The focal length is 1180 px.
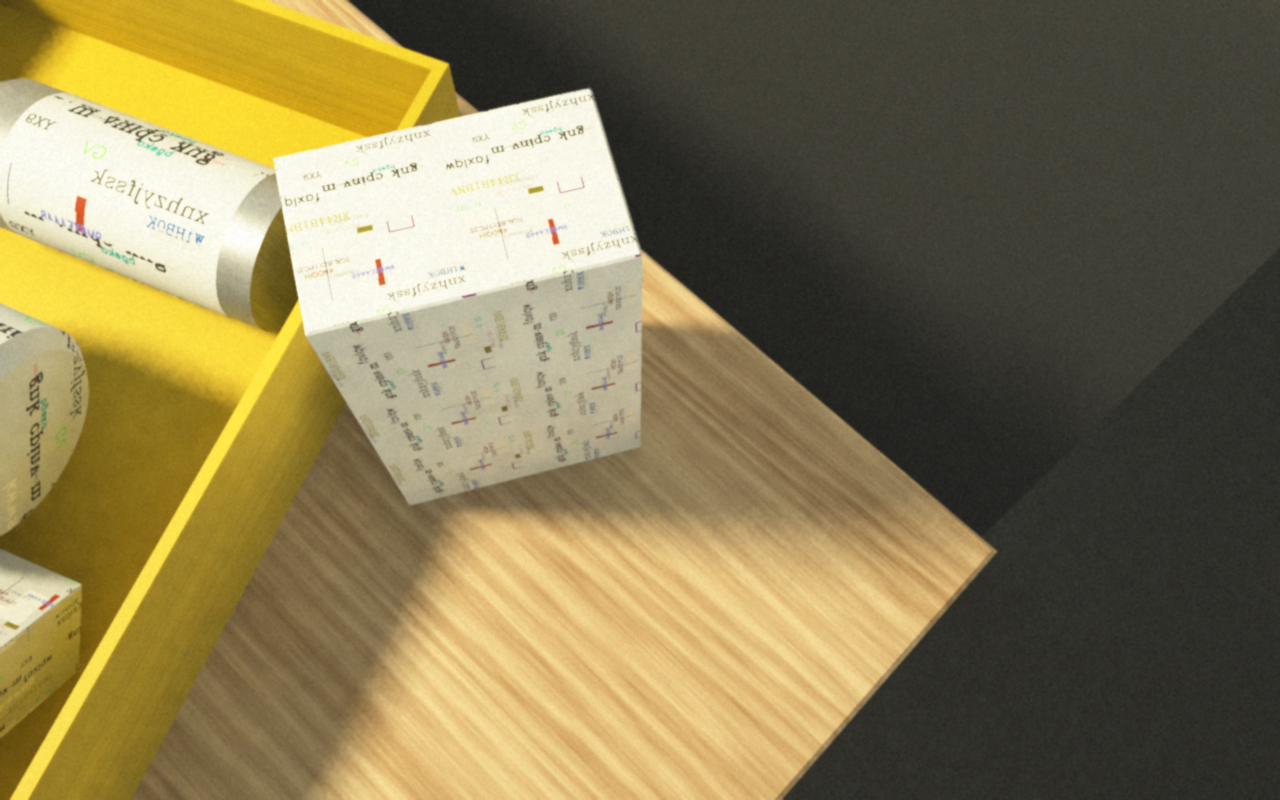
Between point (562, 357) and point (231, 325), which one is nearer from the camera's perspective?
point (562, 357)

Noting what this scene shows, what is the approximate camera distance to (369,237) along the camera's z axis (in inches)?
13.36

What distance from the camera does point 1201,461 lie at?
1235mm

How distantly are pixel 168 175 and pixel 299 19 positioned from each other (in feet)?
0.270

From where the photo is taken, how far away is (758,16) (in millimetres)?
793

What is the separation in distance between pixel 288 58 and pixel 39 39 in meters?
0.148

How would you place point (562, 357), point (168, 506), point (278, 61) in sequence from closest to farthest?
point (562, 357)
point (168, 506)
point (278, 61)

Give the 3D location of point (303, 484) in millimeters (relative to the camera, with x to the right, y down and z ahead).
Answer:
(-137, 34, 484)

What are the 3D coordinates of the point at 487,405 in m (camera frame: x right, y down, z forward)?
(-0.052, 0.002, 0.407)

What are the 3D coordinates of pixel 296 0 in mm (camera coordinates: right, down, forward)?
(-167, -194, 575)

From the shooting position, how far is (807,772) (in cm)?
111.8

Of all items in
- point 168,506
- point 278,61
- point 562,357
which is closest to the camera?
point 562,357

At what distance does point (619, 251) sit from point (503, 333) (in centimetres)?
4.7

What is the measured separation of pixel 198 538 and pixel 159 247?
0.122m

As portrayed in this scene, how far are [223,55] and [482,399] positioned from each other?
0.780 feet

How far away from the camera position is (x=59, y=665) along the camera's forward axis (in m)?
0.437

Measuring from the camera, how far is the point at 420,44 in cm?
128.7

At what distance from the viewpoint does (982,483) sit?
1.042 meters

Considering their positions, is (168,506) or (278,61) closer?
(168,506)

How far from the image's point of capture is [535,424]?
1.427ft

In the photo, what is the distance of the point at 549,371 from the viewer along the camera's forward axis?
0.395 m

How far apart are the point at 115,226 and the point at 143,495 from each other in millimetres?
108
